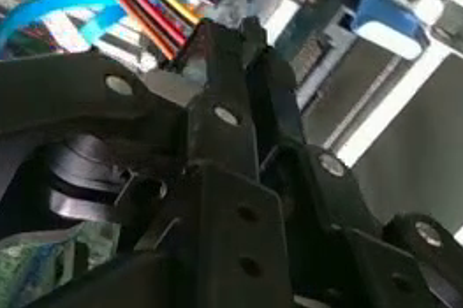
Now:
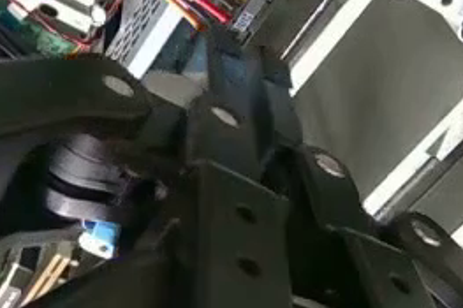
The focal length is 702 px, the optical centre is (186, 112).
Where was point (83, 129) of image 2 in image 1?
on the gripper
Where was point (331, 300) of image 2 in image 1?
on the gripper
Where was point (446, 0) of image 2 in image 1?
out of view
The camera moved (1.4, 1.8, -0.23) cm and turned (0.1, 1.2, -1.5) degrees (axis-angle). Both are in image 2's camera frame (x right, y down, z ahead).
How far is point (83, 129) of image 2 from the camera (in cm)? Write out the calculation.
Same point in image 1: it moves with the camera, so can't triangulate
Depth by eye ≈ 10.3 cm
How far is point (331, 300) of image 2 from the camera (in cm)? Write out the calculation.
Same point in image 1: it moves with the camera, so can't triangulate
Depth by eye ≈ 10.2 cm
